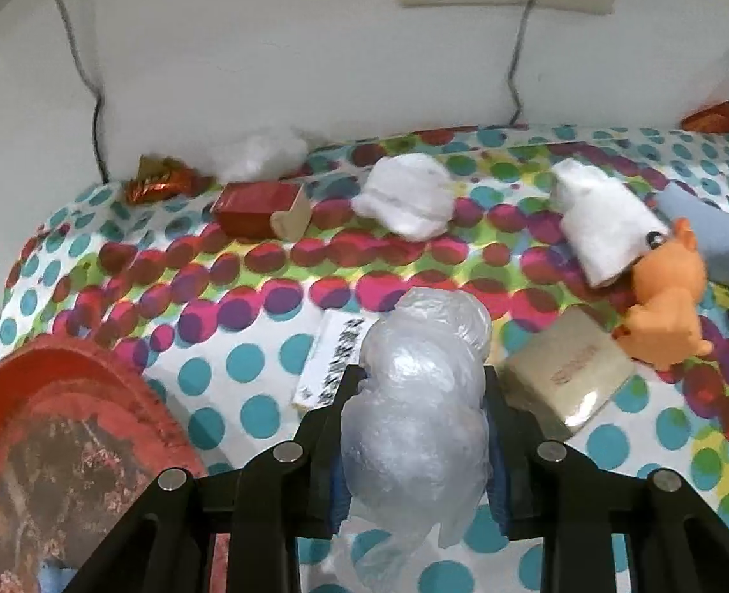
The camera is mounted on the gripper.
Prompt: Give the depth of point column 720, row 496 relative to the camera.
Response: ~4.9 inches.

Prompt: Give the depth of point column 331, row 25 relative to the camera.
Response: ~9.0 inches.

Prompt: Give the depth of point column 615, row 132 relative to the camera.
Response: ~11.4 inches.

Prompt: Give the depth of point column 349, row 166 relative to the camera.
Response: ~11.7 inches.

